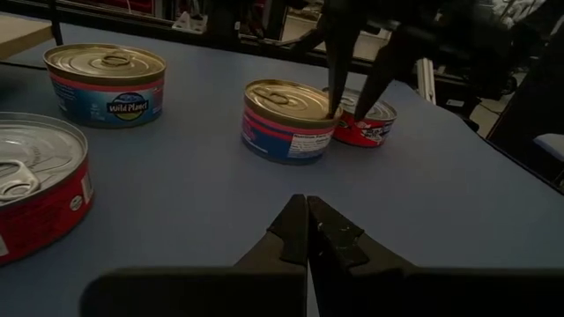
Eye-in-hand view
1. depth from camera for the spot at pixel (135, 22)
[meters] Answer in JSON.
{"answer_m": 0.460}
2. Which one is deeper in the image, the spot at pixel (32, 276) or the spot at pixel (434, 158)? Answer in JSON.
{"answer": "spot at pixel (434, 158)"}
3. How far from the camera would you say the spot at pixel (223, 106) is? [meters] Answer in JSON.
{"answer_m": 0.301}
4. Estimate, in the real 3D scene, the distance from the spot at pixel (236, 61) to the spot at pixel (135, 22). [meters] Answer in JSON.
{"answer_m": 0.182}
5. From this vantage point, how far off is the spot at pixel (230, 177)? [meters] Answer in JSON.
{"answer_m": 0.206}
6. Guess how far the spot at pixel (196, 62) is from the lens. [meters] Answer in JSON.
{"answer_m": 0.405}
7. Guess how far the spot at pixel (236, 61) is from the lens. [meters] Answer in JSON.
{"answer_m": 0.447}
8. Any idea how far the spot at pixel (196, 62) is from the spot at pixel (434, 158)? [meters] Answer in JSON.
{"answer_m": 0.334}
